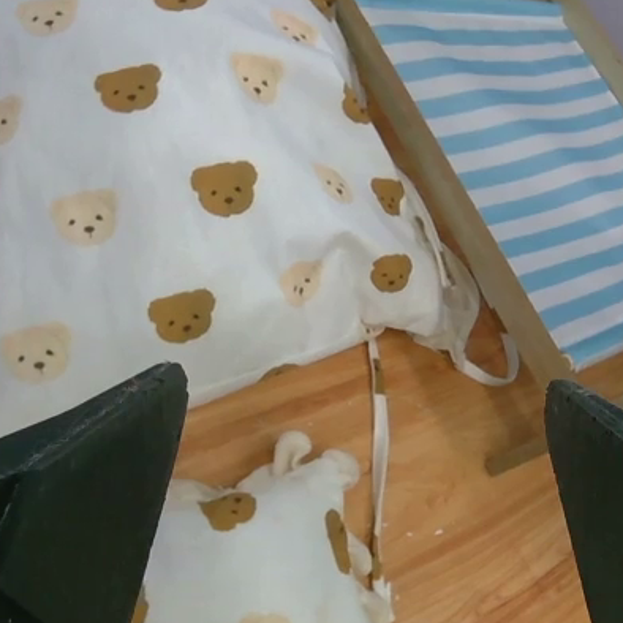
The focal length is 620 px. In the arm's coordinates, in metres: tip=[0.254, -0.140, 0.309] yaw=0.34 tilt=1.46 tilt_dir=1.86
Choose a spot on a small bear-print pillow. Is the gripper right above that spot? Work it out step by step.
Small bear-print pillow: at (255, 595)
Spot straight below the gripper: (181, 556)
Gap right in the picture ≈ 0.042 m
Gap up in the picture ≈ -0.016 m
Picture right, in the arm's axes = (cos(yaw), sin(yaw)) = (cos(0.34), sin(0.34)) = (0.943, 0.333)
Picture up, in the arm's axes = (-sin(yaw), cos(yaw)) = (-0.333, 0.943)
Move = gap right * picture right + gap up * picture up = 0.042 * (0.943, 0.333) + (-0.016) * (-0.333, 0.943) = (0.045, -0.001) m
Goal = tip + move = (0.254, -0.140) + (0.045, -0.001) = (0.299, -0.141) m
Length of the move = sqrt(0.045^2 + (-0.001)^2) = 0.045 m
Lined up (within 0.02 m)? 0.045 >= 0.02, so no
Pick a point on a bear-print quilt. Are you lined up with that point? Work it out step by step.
Bear-print quilt: at (177, 187)
Spot straight below the gripper: (181, 556)
Gap right in the picture ≈ -0.050 m
Gap up in the picture ≈ 0.196 m
Picture right, in the arm's axes = (cos(yaw), sin(yaw)) = (cos(0.34), sin(0.34)) = (0.943, 0.333)
Picture up, in the arm's axes = (-sin(yaw), cos(yaw)) = (-0.333, 0.943)
Move = gap right * picture right + gap up * picture up = -0.050 * (0.943, 0.333) + 0.196 * (-0.333, 0.943) = (-0.112, 0.168) m
Goal = tip + move = (0.254, -0.140) + (-0.112, 0.168) = (0.142, 0.028) m
Length of the move = sqrt((-0.112)^2 + 0.168^2) = 0.202 m
Lined up (within 0.02 m)? 0.202 >= 0.02, so no
